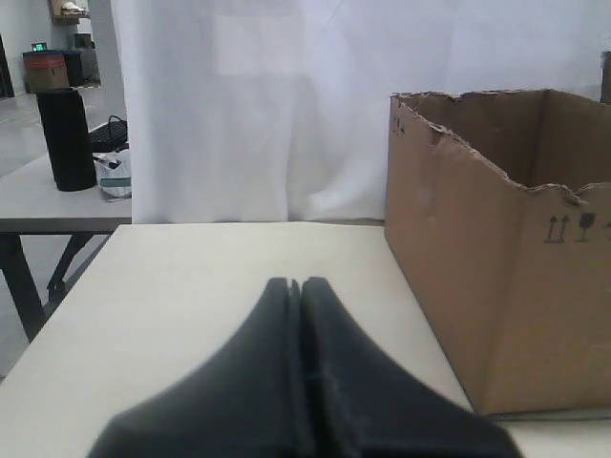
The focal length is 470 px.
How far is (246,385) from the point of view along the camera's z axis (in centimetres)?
6.7

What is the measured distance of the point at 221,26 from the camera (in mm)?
619

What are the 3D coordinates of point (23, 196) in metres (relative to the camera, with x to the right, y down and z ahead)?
(-0.530, -0.022, 0.898)

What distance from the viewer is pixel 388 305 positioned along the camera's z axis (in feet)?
1.73

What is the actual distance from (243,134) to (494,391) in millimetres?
469

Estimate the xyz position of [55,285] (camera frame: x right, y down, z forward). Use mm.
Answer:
(-564, 177, 1080)

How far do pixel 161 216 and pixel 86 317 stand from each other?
0.26 metres

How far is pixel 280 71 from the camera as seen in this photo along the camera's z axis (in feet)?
2.12

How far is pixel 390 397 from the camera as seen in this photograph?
0.07m

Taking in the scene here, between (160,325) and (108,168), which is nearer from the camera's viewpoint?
(160,325)

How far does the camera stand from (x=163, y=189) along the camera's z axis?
72.9 cm

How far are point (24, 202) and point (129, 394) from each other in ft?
1.99

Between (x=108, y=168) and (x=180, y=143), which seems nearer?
(x=180, y=143)

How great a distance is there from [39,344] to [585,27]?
0.76 metres

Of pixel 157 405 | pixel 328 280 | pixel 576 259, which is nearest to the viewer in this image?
pixel 157 405

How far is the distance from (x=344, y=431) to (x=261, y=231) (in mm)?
660

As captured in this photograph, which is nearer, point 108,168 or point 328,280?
point 328,280

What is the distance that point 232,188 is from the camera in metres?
0.73

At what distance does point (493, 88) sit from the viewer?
66.8 cm

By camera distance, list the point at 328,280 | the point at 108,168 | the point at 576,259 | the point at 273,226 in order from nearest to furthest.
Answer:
the point at 576,259 → the point at 328,280 → the point at 273,226 → the point at 108,168

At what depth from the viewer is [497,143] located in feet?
2.11

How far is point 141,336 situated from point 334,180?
0.36 metres

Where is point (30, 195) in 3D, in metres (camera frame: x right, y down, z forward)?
(-0.520, -0.024, 0.903)
